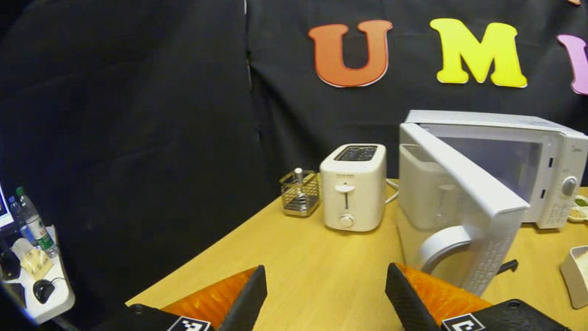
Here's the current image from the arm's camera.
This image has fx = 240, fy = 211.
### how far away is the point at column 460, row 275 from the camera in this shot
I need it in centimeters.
About 14.1 cm from the camera.

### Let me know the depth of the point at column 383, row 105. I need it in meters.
It's 0.731 m away.

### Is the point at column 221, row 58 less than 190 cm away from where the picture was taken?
yes

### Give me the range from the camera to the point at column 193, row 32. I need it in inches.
Its depth is about 26.4 in.

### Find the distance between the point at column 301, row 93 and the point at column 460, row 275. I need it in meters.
It's about 0.805 m.

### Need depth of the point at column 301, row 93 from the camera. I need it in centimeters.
83.0 cm, roughly.

